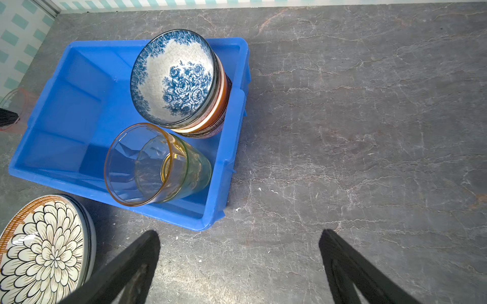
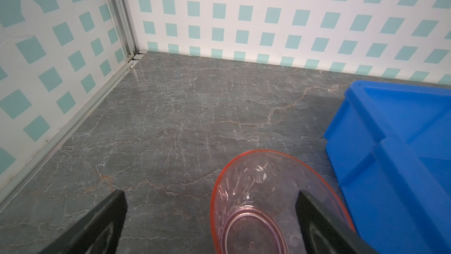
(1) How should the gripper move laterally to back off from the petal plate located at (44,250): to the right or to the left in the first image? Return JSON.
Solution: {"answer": "right"}
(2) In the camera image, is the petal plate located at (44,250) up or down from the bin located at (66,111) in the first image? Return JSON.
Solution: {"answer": "down"}
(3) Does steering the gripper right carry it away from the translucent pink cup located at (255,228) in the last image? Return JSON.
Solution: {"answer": false}
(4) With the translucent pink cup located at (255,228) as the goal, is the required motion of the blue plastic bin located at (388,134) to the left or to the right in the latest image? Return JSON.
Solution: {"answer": "left"}
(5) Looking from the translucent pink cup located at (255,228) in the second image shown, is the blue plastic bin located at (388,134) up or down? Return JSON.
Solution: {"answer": "up"}
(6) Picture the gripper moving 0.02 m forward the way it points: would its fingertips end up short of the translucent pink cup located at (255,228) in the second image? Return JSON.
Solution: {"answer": true}
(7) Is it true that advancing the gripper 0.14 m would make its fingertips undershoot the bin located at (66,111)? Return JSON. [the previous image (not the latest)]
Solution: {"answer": true}
